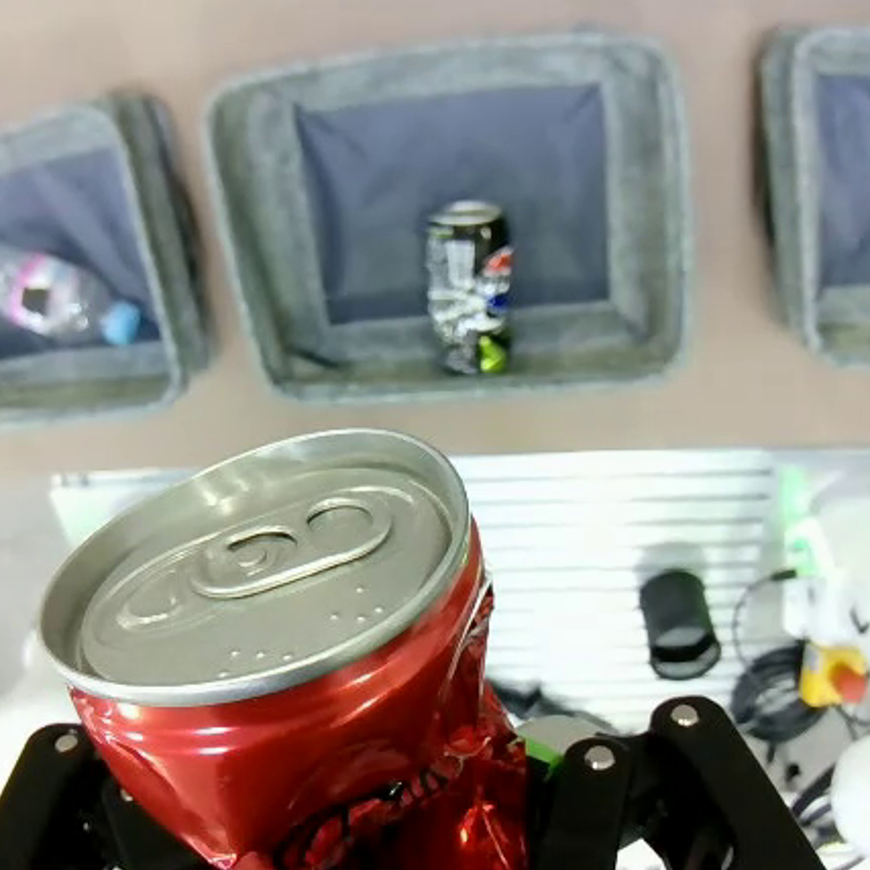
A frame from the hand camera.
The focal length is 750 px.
Looking at the picture, what's the actual width of the dark can @ 467,241 in centimeters?
It measures about 5.4 centimetres.

Give the true size of the dark can @ 467,241 along its longest axis. [centimeters]
I make the dark can @ 467,241 about 11.6 centimetres.

Out of the dark can @ 467,241 and the crushed red can @ 263,638, which one is the farther away?
That's the dark can.

